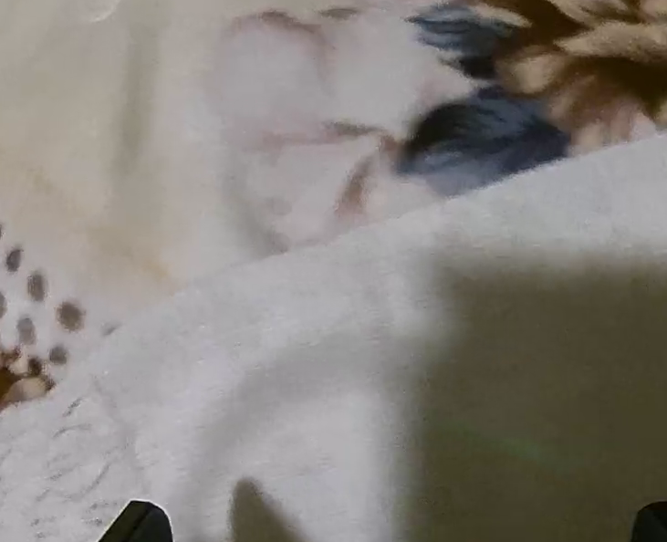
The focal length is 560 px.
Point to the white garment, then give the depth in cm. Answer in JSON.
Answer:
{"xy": [578, 307], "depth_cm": 12.4}

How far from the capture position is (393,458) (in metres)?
0.122

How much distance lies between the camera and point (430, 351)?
131mm

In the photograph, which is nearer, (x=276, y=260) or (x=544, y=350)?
(x=544, y=350)

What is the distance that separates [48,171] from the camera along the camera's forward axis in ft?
0.635

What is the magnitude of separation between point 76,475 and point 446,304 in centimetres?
11.7

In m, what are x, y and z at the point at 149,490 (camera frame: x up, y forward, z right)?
(-0.057, 0.136, -0.051)

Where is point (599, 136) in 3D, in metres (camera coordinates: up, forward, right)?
(0.039, 0.138, 0.072)

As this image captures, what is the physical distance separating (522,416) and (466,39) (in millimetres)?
113

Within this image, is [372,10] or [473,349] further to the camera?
[372,10]

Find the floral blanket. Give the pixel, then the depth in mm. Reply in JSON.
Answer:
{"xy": [231, 24], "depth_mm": 188}

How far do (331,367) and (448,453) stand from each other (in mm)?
36

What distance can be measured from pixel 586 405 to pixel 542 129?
0.076 meters

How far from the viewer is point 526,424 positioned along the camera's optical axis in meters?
0.118

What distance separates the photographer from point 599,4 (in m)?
0.150

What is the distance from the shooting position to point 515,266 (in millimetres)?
132

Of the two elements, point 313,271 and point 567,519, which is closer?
point 567,519

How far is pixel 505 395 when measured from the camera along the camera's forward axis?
0.397 feet

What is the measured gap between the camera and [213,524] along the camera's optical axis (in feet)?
0.421
